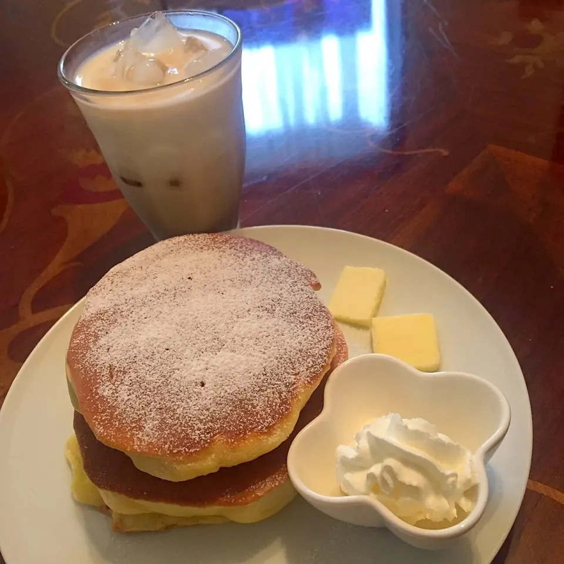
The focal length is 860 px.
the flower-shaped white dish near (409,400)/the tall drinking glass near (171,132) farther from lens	tall drinking glass
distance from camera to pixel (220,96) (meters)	0.420
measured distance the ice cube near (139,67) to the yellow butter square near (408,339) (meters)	0.182
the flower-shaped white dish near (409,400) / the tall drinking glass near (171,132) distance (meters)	0.173
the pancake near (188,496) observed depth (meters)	0.344
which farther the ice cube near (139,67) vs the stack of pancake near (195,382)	ice cube
